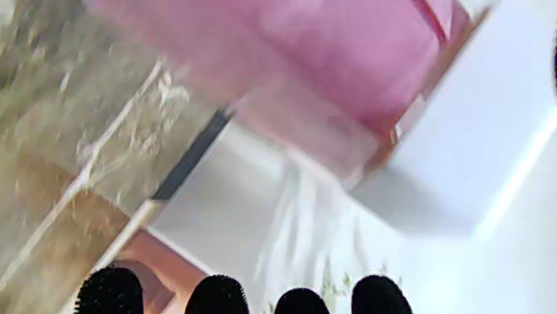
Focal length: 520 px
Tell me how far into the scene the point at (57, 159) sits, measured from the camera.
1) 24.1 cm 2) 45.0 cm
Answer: 1)
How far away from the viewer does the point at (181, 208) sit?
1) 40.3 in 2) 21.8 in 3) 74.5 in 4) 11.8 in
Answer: 2)
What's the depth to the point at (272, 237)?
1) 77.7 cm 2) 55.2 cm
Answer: 2)
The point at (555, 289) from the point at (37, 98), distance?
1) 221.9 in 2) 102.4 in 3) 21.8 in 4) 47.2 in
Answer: 3)
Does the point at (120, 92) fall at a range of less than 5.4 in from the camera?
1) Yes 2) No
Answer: 2)
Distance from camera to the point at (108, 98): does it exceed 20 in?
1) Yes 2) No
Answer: 2)
